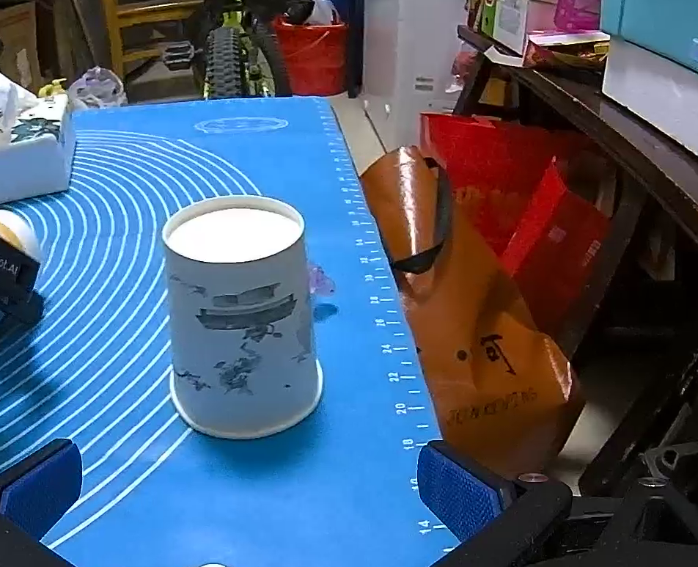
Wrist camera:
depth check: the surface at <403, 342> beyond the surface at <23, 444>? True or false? True.
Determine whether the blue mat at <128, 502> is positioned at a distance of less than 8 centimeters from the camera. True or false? False.
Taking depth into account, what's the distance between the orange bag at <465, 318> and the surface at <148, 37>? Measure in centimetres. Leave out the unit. 222.4
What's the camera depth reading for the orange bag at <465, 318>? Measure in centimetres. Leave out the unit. 64.0
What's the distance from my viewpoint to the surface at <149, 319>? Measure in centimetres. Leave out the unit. 27.1
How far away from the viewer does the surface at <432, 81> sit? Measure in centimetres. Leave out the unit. 144.4
